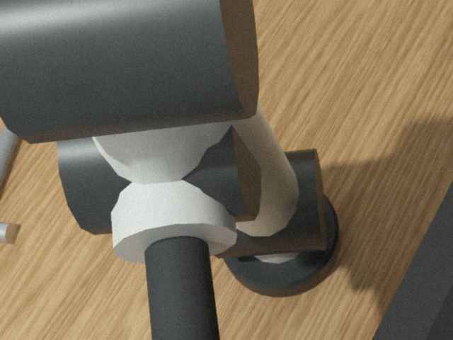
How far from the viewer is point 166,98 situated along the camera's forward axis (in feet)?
1.131

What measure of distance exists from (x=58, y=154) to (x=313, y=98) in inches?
21.52

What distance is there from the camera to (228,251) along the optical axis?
0.777m

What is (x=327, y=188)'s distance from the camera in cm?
90.9

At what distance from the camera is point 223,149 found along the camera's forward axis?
46.2 cm

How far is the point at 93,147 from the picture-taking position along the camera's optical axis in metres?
0.479

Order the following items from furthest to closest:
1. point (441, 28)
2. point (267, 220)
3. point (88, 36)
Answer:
point (441, 28) > point (267, 220) > point (88, 36)

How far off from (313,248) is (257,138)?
0.275 metres

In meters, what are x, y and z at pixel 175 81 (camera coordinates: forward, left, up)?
(0.336, 0.023, 0.040)

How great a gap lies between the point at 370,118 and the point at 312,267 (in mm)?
225

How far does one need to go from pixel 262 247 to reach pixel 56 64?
46.4 centimetres

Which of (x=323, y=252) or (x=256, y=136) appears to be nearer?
(x=256, y=136)

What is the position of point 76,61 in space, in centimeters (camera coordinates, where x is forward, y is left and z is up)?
(33.6, 6.8, 4.9)

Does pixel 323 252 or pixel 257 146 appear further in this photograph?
pixel 323 252

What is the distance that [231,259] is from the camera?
33.60 inches

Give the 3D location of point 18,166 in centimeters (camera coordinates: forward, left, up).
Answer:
(102.8, 28.8, 0.4)

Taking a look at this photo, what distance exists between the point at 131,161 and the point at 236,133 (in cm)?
7.3

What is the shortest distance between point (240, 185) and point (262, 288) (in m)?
0.388

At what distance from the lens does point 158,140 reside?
412 mm

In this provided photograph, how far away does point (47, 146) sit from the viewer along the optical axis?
40.68 inches

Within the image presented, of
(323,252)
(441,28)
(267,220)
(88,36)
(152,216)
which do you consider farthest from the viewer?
(441,28)

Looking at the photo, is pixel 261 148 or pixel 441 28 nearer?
pixel 261 148

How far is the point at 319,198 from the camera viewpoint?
0.768 m
